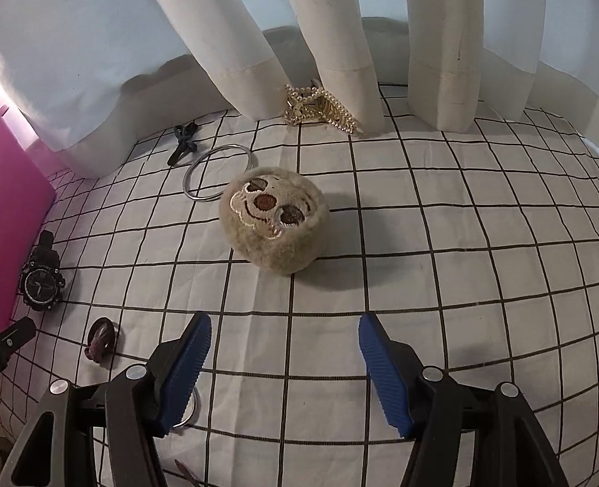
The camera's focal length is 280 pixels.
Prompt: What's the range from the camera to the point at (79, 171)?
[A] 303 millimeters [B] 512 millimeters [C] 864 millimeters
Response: A

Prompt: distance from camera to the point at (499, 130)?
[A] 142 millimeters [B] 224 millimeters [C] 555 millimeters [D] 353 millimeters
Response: B

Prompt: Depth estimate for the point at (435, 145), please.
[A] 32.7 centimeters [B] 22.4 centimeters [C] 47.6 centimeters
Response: B

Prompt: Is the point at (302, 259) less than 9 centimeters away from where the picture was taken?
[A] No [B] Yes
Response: A

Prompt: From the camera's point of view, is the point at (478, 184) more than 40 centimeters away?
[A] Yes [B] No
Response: B

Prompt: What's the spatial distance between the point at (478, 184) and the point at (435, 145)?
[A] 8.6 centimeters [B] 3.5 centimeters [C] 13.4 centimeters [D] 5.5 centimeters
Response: D

